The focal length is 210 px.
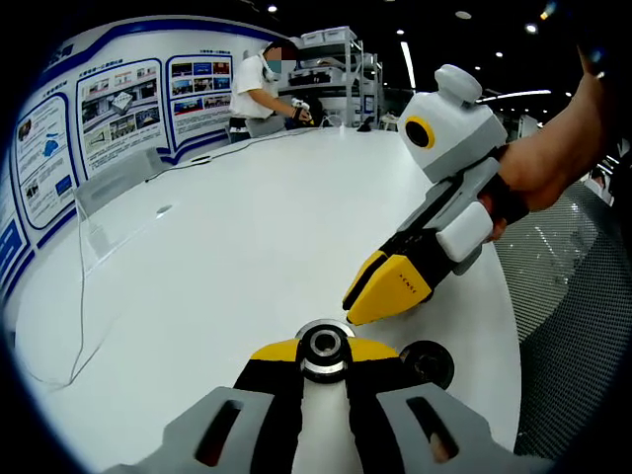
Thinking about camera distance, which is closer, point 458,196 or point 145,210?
point 458,196

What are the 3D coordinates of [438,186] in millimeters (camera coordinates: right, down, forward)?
(101, -48, 155)

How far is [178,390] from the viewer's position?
0.099 m

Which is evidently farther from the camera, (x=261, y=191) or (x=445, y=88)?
(x=261, y=191)

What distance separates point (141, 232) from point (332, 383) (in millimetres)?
404

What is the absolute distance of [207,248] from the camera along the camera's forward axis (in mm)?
242

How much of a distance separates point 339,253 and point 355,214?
91 mm

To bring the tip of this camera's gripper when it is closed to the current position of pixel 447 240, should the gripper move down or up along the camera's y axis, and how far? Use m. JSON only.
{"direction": "up", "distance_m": 0.059}

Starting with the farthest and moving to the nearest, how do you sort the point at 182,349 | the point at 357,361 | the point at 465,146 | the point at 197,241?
the point at 197,241 → the point at 182,349 → the point at 465,146 → the point at 357,361

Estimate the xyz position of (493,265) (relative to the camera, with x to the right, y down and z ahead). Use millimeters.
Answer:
(214, 29, 194)

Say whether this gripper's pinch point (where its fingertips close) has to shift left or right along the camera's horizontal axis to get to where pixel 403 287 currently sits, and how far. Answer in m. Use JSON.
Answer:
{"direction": "right", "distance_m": 0.042}

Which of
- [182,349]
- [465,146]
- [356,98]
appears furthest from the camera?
[356,98]

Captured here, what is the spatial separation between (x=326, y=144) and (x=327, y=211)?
0.595 metres

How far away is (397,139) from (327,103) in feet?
6.538

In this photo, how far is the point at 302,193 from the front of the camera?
14.47 inches

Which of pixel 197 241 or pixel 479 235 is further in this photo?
pixel 197 241

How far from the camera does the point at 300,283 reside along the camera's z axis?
193 mm

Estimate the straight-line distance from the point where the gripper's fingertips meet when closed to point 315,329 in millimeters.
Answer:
19

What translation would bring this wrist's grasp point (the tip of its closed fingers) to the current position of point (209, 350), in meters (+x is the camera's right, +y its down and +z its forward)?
(-0.092, 0.027, 0.017)

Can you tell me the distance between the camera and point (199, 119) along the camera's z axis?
1.775 meters

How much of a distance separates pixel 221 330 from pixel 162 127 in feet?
7.549

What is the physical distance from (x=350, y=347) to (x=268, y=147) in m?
0.888

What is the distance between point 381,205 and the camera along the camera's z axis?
31.8 centimetres

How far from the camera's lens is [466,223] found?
90 millimetres

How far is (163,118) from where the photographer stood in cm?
135.5

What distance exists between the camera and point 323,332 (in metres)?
0.130

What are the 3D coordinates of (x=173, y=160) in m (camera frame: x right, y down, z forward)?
(-1.566, -0.866, 1.683)
